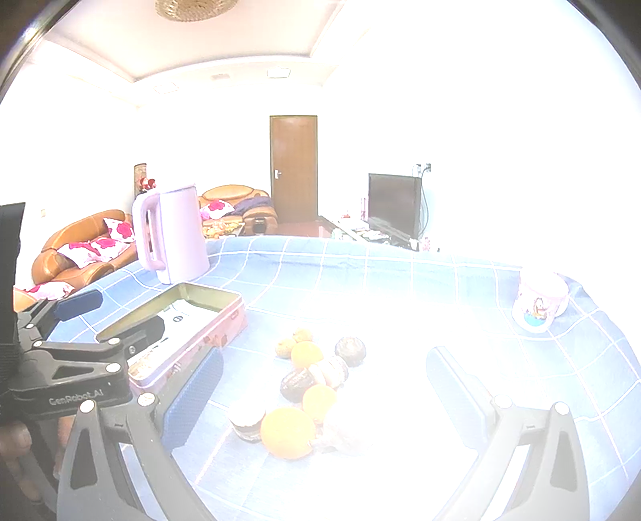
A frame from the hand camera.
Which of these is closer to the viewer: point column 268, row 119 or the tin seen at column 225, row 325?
That's the tin seen at column 225, row 325.
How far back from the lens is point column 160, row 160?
That's 3.34 meters.
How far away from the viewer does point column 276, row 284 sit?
Looks like 0.47 meters.
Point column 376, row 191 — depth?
The camera is 2.04 meters from point column 376, row 191.
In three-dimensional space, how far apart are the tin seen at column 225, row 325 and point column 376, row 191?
Approximately 2.00 meters.
